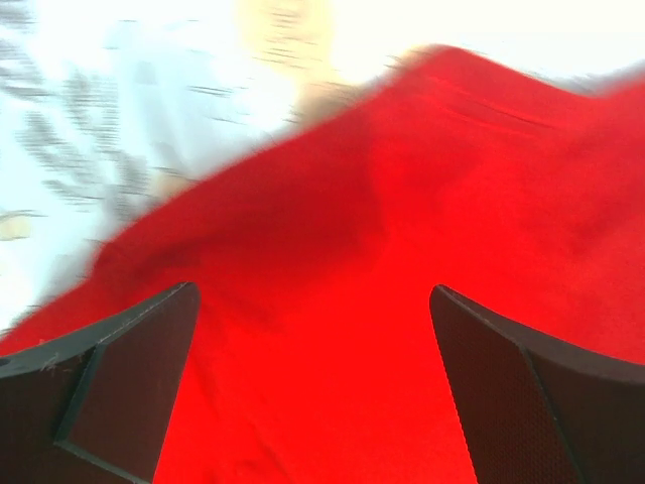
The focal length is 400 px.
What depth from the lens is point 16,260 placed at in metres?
0.153

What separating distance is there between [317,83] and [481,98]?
76 millimetres

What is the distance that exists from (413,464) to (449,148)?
0.556ft

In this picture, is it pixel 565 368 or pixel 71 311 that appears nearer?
pixel 565 368

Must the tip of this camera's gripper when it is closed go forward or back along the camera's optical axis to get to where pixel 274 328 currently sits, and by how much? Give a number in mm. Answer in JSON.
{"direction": "forward", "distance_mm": 39}

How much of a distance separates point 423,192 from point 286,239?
0.225 feet

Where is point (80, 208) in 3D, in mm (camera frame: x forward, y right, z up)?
(151, -90, 14)

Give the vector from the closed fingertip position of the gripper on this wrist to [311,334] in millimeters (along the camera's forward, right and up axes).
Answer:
(44, 0, -25)

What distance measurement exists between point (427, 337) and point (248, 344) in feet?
0.305

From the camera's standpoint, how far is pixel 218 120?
0.494ft

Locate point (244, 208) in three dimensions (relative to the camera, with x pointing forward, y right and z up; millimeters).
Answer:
(168, -30, 16)

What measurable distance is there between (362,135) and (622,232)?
0.163 metres

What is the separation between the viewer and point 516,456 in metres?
0.085

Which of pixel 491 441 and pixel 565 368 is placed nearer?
pixel 565 368

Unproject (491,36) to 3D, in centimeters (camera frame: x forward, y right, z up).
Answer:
(16.3, 7.4, 8.7)

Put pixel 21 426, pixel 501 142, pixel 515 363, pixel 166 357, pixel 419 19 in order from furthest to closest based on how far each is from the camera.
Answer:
pixel 501 142
pixel 419 19
pixel 166 357
pixel 515 363
pixel 21 426

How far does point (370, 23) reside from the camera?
15.0 centimetres

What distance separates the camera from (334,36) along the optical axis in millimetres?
149

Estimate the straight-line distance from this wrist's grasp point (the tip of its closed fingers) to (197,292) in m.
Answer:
0.045

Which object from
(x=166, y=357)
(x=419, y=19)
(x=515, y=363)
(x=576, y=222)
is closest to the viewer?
(x=515, y=363)

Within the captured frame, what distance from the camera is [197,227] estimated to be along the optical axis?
6.53 inches

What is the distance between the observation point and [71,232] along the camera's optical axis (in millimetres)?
154

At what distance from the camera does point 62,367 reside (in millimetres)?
72

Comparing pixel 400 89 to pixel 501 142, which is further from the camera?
pixel 501 142

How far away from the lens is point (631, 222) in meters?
0.215

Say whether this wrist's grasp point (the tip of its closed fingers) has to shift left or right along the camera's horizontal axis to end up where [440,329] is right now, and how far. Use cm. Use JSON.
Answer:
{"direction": "right", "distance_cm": 4.5}

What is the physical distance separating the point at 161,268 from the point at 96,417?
9.3cm
